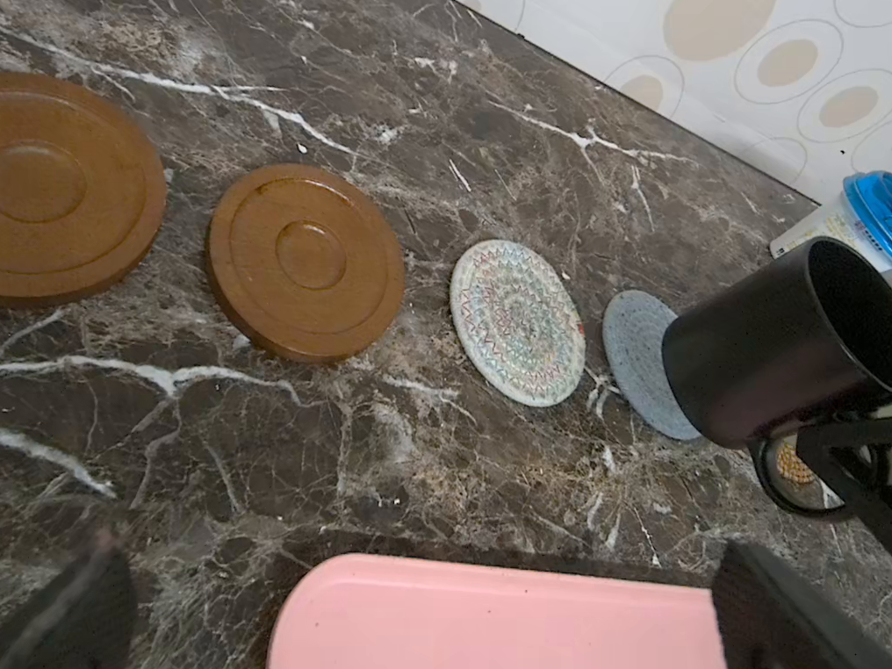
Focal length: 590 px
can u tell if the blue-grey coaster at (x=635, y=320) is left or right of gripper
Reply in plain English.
To line up with the blue-grey coaster at (x=635, y=320), the gripper must shift right.

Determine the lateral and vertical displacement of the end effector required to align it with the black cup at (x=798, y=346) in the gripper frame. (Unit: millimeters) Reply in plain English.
The sideways and vertical offset from the gripper's axis to the black cup at (x=798, y=346) is 178 millimeters right and 78 millimeters down.

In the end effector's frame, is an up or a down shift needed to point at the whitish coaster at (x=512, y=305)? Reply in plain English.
To aim directly at the whitish coaster at (x=512, y=305), the end effector must shift, in its own frame, down.

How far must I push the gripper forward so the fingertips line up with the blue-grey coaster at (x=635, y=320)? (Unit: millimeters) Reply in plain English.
Depth-wise, along the approach, the blue-grey coaster at (x=635, y=320) lies in front of the fingers by 306 millimeters.

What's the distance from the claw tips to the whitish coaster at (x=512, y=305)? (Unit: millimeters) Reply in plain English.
The whitish coaster at (x=512, y=305) sits 290 millimeters from the gripper's fingertips.

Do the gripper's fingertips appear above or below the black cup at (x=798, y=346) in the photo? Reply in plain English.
The gripper's fingertips appear below the black cup at (x=798, y=346) in the photo.

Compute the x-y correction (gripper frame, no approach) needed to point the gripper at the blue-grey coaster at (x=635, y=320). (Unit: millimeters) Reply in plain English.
To center the blue-grey coaster at (x=635, y=320) on the tool axis, the gripper moves 157 millimeters right and 156 millimeters down.

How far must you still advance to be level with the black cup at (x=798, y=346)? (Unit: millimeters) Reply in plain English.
The gripper's remaining advance to be level with the black cup at (x=798, y=346) is 167 millimeters.

